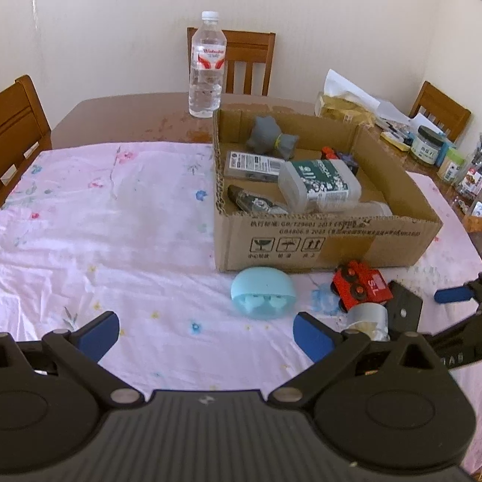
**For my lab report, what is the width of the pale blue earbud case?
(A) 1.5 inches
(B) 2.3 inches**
B

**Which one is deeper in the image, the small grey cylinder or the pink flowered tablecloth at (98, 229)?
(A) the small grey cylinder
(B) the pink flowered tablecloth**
B

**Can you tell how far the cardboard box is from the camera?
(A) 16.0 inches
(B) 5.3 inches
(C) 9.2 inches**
C

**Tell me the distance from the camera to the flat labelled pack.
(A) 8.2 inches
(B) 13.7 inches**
B

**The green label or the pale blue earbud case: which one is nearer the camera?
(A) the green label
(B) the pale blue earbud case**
B

